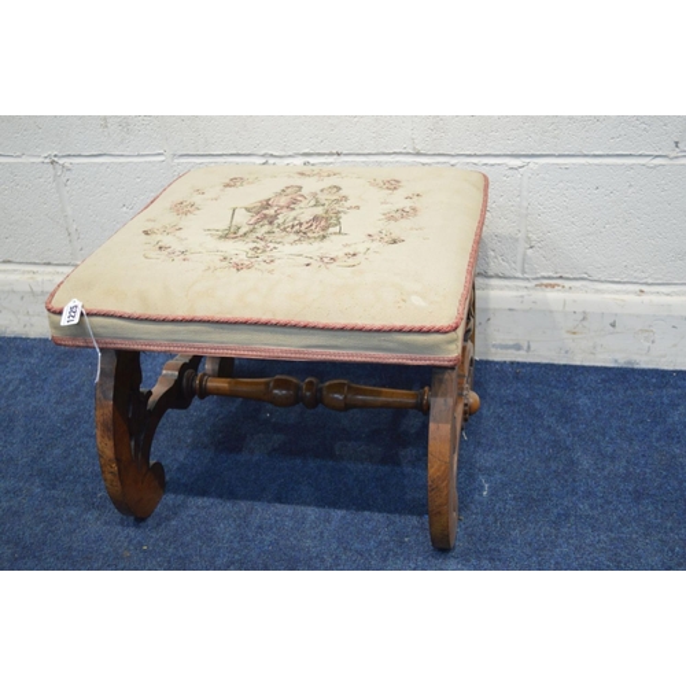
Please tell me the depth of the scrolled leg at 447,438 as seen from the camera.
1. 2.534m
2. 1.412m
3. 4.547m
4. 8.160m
2
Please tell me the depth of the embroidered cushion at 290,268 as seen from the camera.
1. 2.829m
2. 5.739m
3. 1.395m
3
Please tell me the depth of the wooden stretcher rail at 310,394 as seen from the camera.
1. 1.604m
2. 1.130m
1
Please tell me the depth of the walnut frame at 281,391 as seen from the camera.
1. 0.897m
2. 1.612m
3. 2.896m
2
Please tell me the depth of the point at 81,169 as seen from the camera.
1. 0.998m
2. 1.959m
2
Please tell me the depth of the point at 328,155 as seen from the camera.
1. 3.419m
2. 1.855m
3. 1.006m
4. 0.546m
2
